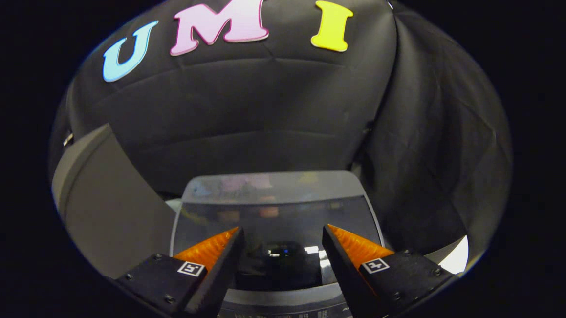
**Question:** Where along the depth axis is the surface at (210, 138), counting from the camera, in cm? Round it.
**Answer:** 63 centimeters

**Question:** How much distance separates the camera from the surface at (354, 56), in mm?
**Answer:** 472 millimeters

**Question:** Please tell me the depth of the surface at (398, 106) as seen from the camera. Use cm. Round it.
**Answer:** 56 centimeters

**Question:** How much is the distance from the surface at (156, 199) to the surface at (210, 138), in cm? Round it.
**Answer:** 43 centimeters

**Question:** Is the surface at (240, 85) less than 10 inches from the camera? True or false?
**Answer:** false

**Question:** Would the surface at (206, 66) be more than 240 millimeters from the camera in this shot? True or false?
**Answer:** true

